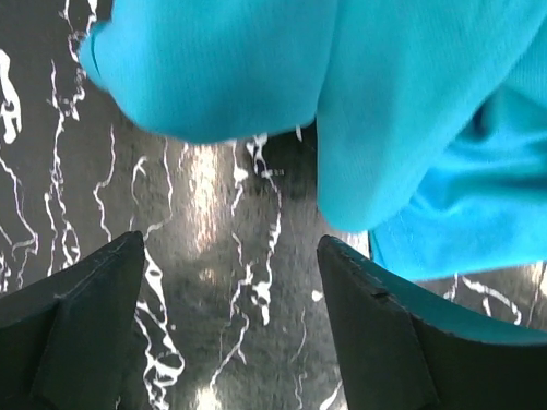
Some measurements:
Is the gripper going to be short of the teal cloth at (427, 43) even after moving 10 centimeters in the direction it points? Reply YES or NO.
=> NO
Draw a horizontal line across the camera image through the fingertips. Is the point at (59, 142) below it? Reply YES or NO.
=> NO
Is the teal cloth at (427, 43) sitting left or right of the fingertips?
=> right
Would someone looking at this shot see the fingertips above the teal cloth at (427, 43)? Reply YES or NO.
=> NO
